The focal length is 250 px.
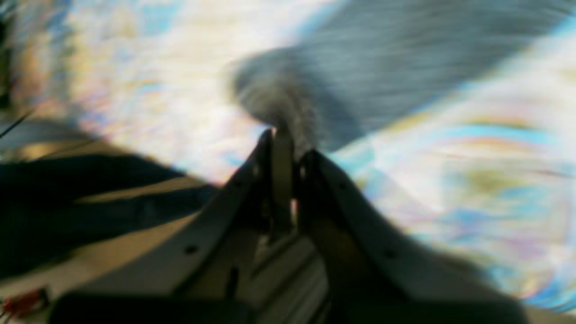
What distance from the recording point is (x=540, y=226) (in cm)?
12.0

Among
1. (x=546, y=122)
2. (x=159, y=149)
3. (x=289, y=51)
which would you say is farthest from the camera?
(x=159, y=149)

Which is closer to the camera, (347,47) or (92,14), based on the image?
(347,47)

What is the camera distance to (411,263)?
2.15 inches

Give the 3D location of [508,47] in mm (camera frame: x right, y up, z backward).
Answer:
(104, 54, -115)

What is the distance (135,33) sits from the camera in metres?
0.267

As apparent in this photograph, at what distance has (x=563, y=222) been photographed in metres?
0.115

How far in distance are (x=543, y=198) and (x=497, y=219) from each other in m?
0.022

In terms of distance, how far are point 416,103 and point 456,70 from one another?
0.078 feet

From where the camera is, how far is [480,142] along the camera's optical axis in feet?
0.417

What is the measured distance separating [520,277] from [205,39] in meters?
0.269

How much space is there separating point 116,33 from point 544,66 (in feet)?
1.241

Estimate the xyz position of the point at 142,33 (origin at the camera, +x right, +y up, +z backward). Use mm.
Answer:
(-156, 136, -260)

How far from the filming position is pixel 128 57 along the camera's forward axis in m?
0.281

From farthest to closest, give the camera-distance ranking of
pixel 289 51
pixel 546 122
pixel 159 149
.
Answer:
pixel 159 149 > pixel 289 51 > pixel 546 122

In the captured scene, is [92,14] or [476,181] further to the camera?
[92,14]

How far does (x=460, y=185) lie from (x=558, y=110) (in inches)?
2.06

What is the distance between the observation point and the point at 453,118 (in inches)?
5.17

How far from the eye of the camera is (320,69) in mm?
162

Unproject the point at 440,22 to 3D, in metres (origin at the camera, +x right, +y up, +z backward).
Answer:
(0.078, 0.073, -0.127)

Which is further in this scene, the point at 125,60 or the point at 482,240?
the point at 125,60

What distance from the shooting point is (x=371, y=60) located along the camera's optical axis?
0.148m

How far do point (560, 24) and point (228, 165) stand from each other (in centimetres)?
22.1
